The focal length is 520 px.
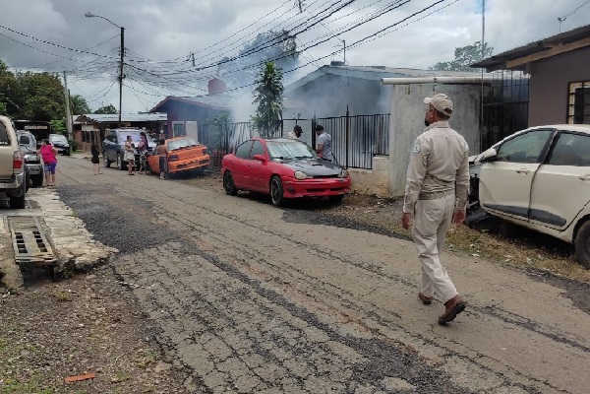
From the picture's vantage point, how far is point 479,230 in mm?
8141

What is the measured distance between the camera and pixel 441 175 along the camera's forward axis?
4.39 m

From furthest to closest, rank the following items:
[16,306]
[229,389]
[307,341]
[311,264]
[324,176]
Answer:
[324,176] > [311,264] > [16,306] > [307,341] > [229,389]

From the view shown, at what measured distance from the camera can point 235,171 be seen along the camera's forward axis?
41.9 ft

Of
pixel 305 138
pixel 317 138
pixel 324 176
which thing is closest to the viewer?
pixel 324 176

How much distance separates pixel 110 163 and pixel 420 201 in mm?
23659

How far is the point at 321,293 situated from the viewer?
5250 mm

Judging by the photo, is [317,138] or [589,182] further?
[317,138]

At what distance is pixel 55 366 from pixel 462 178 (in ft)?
11.8

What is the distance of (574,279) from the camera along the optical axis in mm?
5816

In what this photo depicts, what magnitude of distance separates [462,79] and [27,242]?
979cm

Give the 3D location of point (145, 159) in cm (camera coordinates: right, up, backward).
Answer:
(-613, 155, -2122)

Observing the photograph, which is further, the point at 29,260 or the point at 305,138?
the point at 305,138

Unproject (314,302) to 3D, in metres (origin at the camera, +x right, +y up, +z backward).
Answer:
(0.18, -1.01, -4.96)

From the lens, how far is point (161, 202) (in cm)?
1188

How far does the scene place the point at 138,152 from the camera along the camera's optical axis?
22125mm

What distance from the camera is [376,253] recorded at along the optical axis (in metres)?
6.91

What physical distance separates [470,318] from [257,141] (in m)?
8.57

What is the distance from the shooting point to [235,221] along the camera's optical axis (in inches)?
368

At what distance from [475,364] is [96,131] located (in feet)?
146

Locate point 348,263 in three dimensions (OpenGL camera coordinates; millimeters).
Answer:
(661, -819, -6406)

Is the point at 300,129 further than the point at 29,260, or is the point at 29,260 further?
the point at 300,129

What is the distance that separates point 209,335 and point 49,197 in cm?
1021
